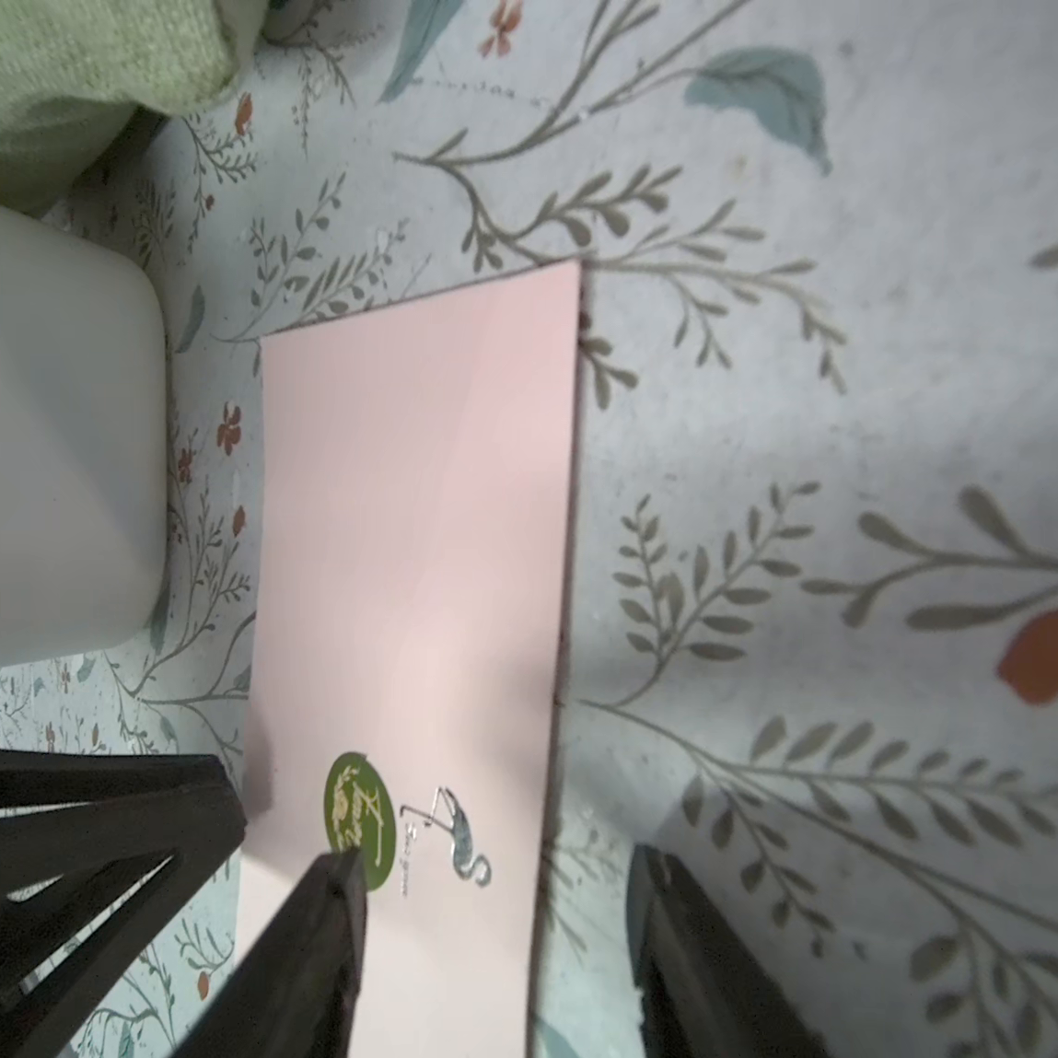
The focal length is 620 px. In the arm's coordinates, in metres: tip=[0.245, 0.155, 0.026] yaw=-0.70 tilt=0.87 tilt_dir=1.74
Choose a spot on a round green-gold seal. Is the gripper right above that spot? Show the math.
Round green-gold seal: pixel (357, 799)
Where the gripper would land: (572, 853)
Offset right in the picture ≈ -0.064 m
Offset up in the picture ≈ -0.005 m, after correcting for the viewing angle (in raw pixels, the point is above the landing spot)
Picture right, in the arm's axes = (cos(yaw), sin(yaw)) = (cos(-0.70), sin(-0.70)) = (0.765, -0.644)
Picture up, in the arm's axes = (-sin(yaw), cos(yaw)) = (0.644, 0.765)
Move = offset right × picture right + offset up × picture up = -0.064 × (0.765, -0.644) + (-0.005) × (0.644, 0.765) = (-0.052, 0.037) m
Goal = tip + move = (0.245, 0.155) + (-0.052, 0.037) = (0.193, 0.192) m
Distance to move = √((-0.052)² + 0.037²) = 0.064 m
Lined up (within 0.02 m)? 0.064 ≥ 0.02, so no
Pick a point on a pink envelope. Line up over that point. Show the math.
Pink envelope: pixel (419, 401)
Where the gripper would land: (572, 853)
Offset right in the picture ≈ -0.040 m
Offset up in the picture ≈ 0.081 m
Picture right, in the arm's axes = (cos(yaw), sin(yaw)) = (cos(-0.70), sin(-0.70)) = (0.765, -0.644)
Picture up, in the arm's axes = (-sin(yaw), cos(yaw)) = (0.644, 0.765)
Move = offset right × picture right + offset up × picture up = -0.040 × (0.765, -0.644) + 0.081 × (0.644, 0.765) = (0.022, 0.088) m
Goal = tip + move = (0.245, 0.155) + (0.022, 0.088) = (0.267, 0.243) m
Distance to move = √(0.022² + 0.088²) = 0.091 m
Lined up to begin with (within 0.02 m)? 0.091 ≥ 0.02, so no
